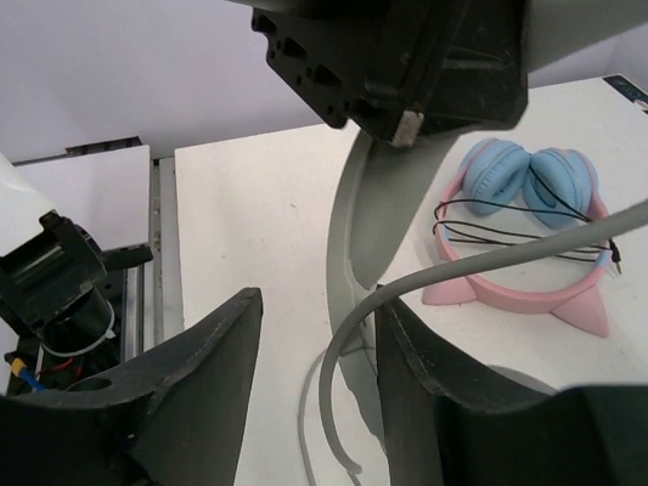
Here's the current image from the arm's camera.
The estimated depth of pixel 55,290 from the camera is 14.1 inches.
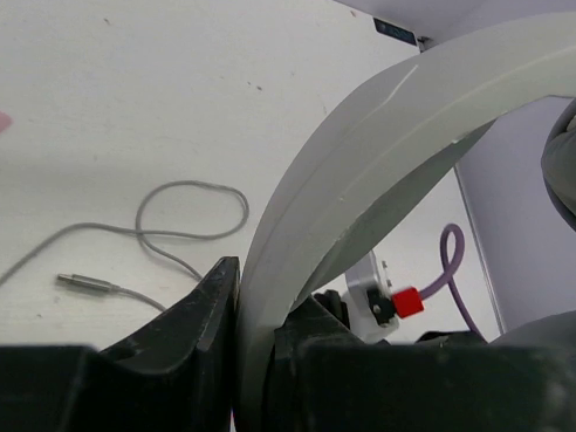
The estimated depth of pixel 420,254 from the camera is 27.7 inches.
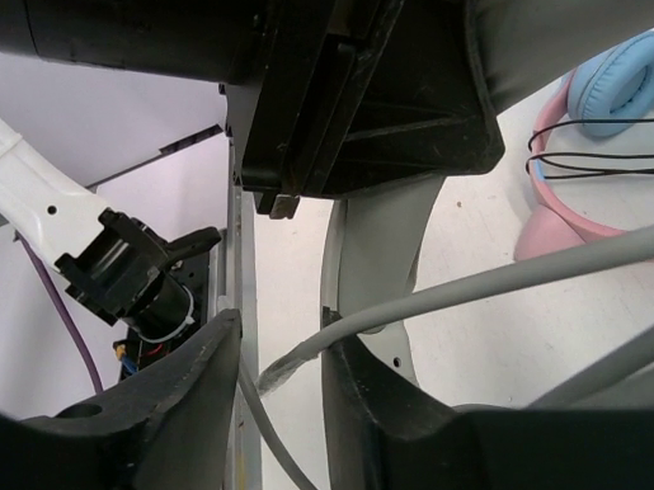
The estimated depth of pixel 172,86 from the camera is 25.5 inches.
